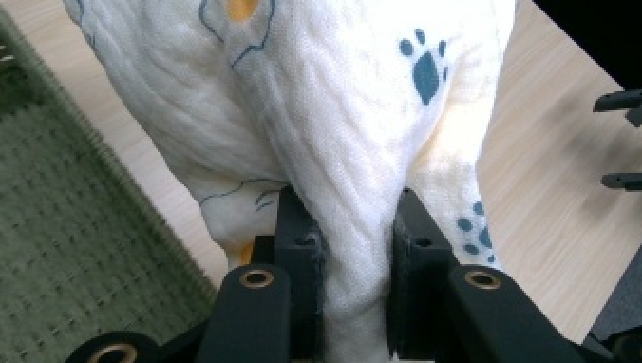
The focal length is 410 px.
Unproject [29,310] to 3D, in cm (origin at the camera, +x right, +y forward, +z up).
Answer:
(-18.5, 25.2, -8.2)

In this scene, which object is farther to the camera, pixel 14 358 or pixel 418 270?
pixel 14 358

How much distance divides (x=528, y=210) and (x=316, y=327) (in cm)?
38.9

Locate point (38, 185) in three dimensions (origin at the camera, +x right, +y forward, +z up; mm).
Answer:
(-200, 284, -3)

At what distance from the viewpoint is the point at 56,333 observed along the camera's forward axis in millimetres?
252

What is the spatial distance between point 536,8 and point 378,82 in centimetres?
58.7

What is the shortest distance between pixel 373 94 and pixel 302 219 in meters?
0.030

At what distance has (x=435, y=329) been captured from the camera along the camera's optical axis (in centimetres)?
8.1

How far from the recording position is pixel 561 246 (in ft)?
1.331

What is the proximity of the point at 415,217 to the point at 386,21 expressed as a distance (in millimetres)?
40

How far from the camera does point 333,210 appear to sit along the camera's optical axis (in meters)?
0.085

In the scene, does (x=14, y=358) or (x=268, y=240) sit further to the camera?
(x=14, y=358)

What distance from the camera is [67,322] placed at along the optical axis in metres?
0.256

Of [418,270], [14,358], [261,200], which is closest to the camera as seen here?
[418,270]

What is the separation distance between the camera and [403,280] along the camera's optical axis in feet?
0.261

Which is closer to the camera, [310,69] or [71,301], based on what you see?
[310,69]

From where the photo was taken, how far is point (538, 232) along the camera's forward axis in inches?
15.91

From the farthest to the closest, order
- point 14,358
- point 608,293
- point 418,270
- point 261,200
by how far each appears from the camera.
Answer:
point 608,293, point 14,358, point 261,200, point 418,270

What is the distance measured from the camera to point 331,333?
0.293 feet

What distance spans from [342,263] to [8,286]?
270 mm

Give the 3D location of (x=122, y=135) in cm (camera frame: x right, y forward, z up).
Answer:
(-15.7, 32.1, 3.6)

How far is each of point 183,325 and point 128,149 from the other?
5.64 inches

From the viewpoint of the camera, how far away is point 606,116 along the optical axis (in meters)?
0.510
